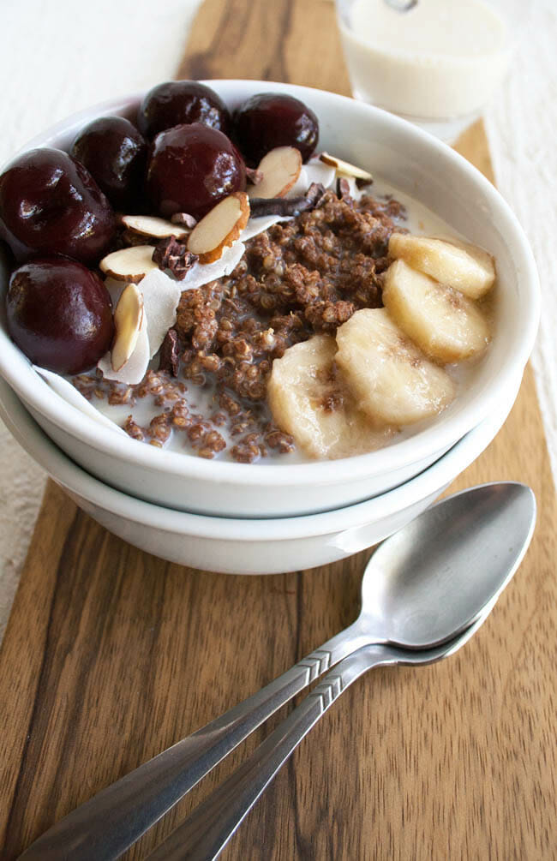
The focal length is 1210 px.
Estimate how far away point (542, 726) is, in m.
0.277
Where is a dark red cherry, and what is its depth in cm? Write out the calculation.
Position in the image: (59, 314)
Opposite edges: (26, 264), (92, 367)
Apparent size = √((92 − 26)² + (367 − 264)²) = 122 px
Real size ≈ 2.7 cm
Distance from the camera = focal length × real size ÷ apparent size = 1210 × 2.7 ÷ 122 = 26.8 cm
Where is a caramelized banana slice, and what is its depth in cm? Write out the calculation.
Position in the image: (320, 403)
Opposite edges: (285, 352), (356, 454)
Apparent size = √((356 − 285)² + (454 − 352)²) = 124 px
Real size ≈ 2.7 cm
Distance from the camera = focal length × real size ÷ apparent size = 1210 × 2.7 ÷ 124 = 26.3 cm
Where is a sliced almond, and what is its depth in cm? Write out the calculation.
Position in the image: (127, 325)
Opposite edges: (116, 371), (134, 284)
Apparent size = √((134 − 116)² + (371 − 284)²) = 89 px
Real size ≈ 2.0 cm
Distance from the camera = focal length × real size ÷ apparent size = 1210 × 2.0 ÷ 89 = 27.2 cm
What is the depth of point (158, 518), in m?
0.256
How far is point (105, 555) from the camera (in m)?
0.298
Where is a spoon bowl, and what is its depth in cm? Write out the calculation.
Position in the image: (446, 565)
Opposite edges: (370, 633), (530, 490)
Apparent size = √((530 − 370)² + (633 − 490)²) = 215 px
Real size ≈ 5.2 cm
Distance from the camera = focal length × real size ÷ apparent size = 1210 × 5.2 ÷ 215 = 29.3 cm
